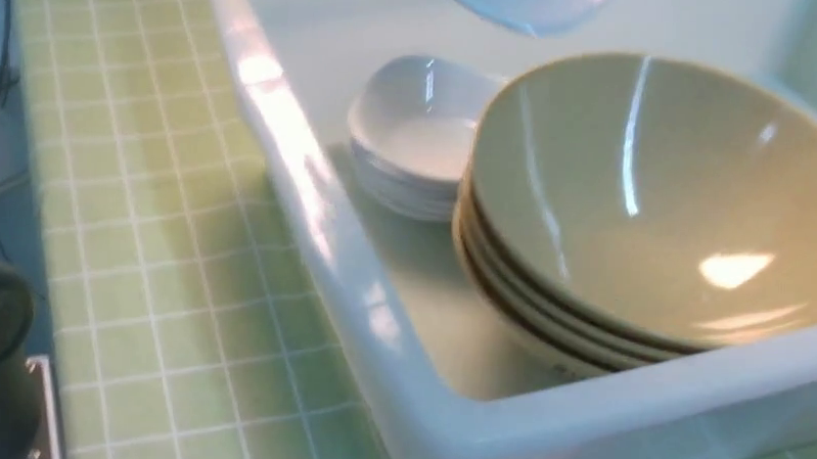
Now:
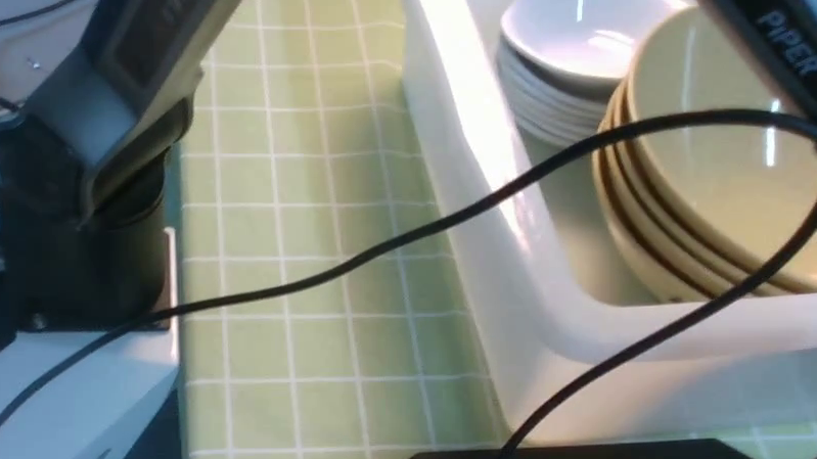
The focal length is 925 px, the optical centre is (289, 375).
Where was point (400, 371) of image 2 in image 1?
out of view
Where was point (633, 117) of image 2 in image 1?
[484, 191]
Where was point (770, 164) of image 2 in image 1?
[633, 211]
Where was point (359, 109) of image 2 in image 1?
[229, 206]
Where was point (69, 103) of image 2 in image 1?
out of view
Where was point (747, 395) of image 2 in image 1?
[647, 453]
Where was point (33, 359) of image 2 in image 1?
out of view
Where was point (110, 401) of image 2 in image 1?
out of view
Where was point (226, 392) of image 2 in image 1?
out of view
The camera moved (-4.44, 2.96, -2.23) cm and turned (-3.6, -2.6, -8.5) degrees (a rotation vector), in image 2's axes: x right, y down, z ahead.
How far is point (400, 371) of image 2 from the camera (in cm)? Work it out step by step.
Same point in image 1: out of view, so can't triangulate
Depth ≈ 57.0 cm
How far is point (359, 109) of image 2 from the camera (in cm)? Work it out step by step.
Same point in image 1: (229, 206)
Lens distortion: small
Corrected for the turn = (229, 206) rotated by (3.6, 2.6, 8.5) degrees = (301, 142)
Parallax in x = 301 − 359 = -58 px
Pixels from centre = 301 − 289 = 12 px
Depth = (focal length × move right − pixels from centre × move ahead) / parallax = (925 × (-4.44) − 12 × (-2.23)) / (-58) = (-4107 − (-26.76)) / (-58) = -4080.24 / (-58) = 70.3 cm
